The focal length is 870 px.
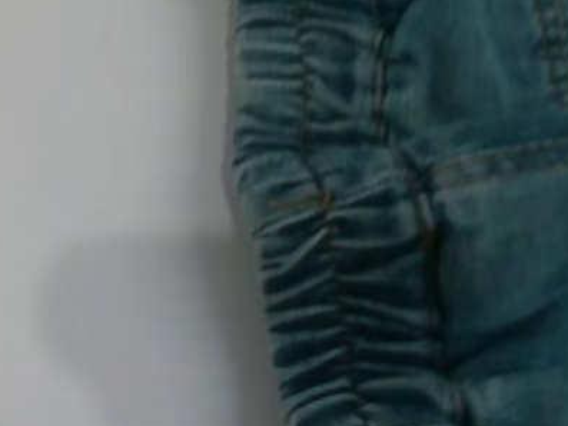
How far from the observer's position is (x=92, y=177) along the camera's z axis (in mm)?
246

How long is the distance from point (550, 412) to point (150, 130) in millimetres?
133

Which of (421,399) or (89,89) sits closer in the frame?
(421,399)

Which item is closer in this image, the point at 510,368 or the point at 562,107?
the point at 510,368

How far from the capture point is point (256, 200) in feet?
0.754

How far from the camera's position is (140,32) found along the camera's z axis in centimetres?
26.9

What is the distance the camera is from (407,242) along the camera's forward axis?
0.224 meters

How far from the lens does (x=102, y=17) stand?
0.270 meters

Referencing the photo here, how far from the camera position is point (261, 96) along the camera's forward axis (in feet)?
0.823

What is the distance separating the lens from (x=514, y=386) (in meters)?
0.220

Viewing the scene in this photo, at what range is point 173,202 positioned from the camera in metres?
0.245

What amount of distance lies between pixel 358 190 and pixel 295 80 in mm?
44

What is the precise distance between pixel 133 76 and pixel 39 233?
0.058m

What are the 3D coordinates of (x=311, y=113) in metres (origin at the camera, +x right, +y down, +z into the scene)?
(0.008, -0.028, 0.250)

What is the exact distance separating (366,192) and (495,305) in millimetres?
43

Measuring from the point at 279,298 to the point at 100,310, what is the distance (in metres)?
0.049

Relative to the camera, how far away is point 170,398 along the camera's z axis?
221 millimetres

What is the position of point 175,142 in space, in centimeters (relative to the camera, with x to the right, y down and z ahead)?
(-3.2, -2.1, 25.4)

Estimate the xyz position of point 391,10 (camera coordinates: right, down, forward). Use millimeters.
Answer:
(32, -61, 272)

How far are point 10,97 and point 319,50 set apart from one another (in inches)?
3.61
